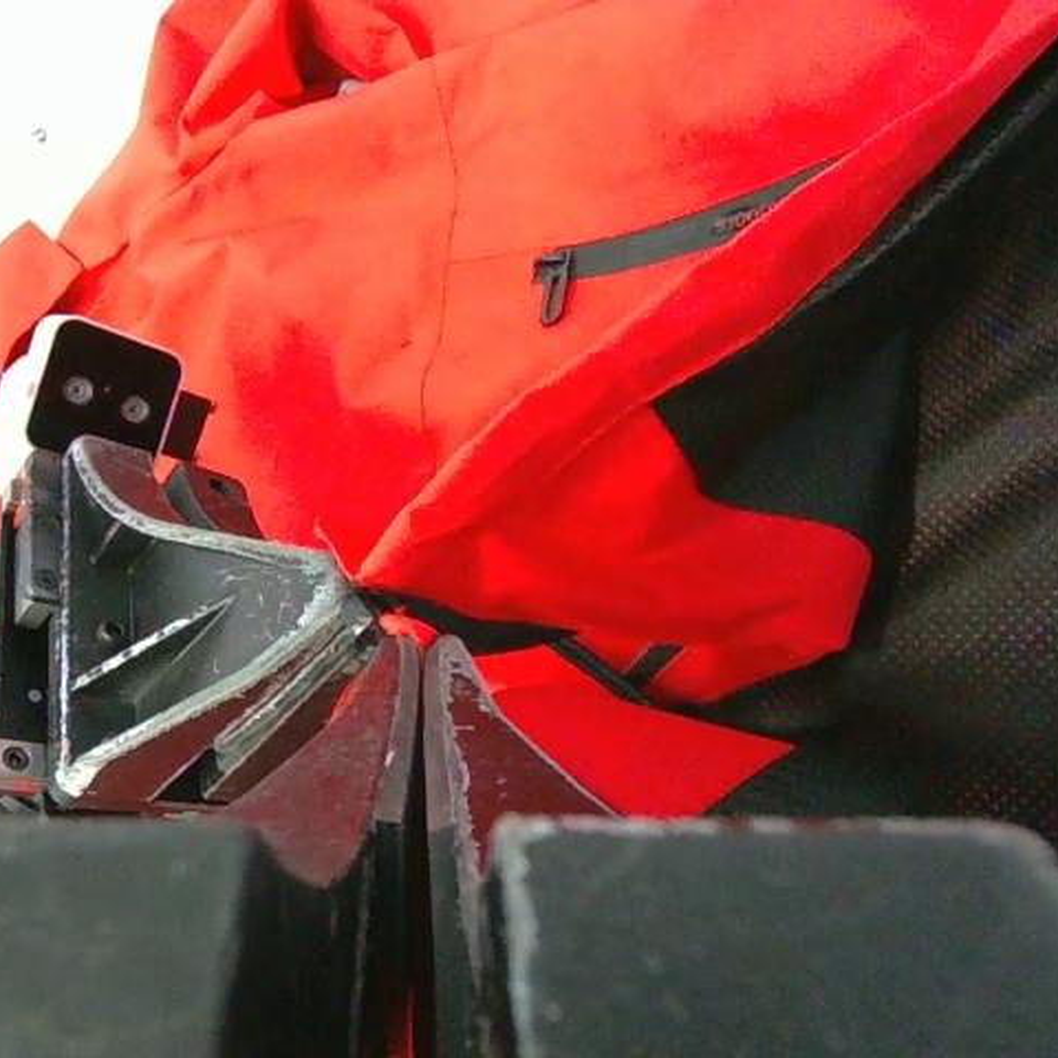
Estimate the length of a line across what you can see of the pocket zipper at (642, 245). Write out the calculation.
Real span ~ 9.1 cm
Edges: (542, 292), (810, 167)
Apparent span = sqrt((810 - 542)**2 + (292 - 167)**2) = 296 px
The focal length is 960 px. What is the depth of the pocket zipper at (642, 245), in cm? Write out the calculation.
Distance from the camera = focal length * real span / apparent span = 960 * 9.1 / 296 = 29.5 cm
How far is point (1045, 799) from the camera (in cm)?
20.8
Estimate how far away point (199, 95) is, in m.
0.41
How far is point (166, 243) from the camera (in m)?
0.44
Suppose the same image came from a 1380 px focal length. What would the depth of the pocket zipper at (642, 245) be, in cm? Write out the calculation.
Distance from the camera = focal length * real span / apparent span = 1380 * 9.1 / 296 = 42.4 cm
